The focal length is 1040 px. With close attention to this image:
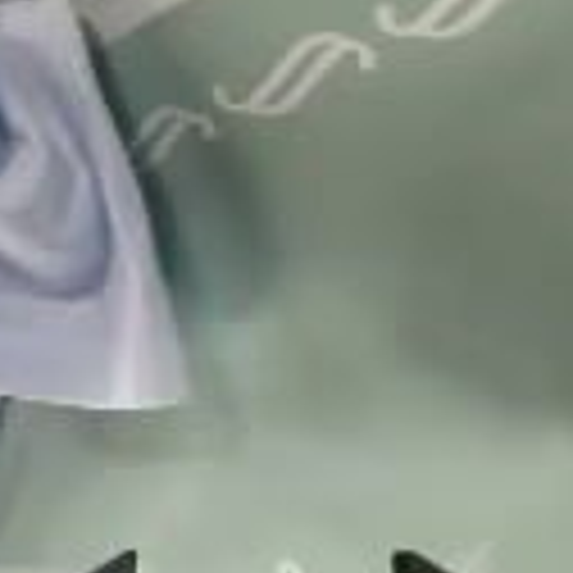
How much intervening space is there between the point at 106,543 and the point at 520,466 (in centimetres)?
12.3

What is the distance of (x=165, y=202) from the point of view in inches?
8.27

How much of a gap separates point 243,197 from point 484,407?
5.9cm

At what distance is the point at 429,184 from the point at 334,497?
0.240 ft

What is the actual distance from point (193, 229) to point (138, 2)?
0.043 m

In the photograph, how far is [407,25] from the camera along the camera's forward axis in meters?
0.168

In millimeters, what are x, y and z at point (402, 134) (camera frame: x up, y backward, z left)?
(25, -175, -19)

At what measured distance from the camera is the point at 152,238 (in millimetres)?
215

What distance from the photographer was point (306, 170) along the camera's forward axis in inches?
7.41

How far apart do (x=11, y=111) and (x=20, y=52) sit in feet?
0.040

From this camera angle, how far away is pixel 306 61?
0.180 metres

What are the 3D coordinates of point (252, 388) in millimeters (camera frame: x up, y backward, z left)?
(-21, -216, 7)

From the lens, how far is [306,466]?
215 millimetres

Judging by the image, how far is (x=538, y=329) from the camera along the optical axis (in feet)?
0.571

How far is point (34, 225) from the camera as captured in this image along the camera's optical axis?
0.719 feet

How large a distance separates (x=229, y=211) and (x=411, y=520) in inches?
2.78

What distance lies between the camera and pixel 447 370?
0.613ft

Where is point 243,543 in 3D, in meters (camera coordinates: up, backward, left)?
(-0.059, -0.235, 0.010)
